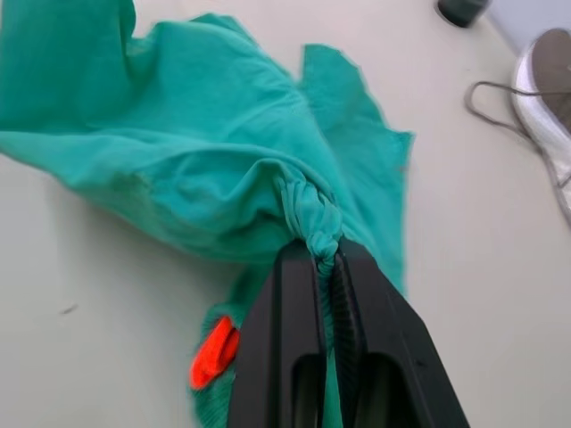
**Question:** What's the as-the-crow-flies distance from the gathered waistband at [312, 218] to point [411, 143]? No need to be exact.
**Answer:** My estimate is 0.31 m.

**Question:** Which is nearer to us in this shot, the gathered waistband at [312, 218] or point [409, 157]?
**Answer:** The gathered waistband at [312, 218], it seems.

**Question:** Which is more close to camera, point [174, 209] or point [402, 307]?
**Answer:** The closer one is point [402, 307].

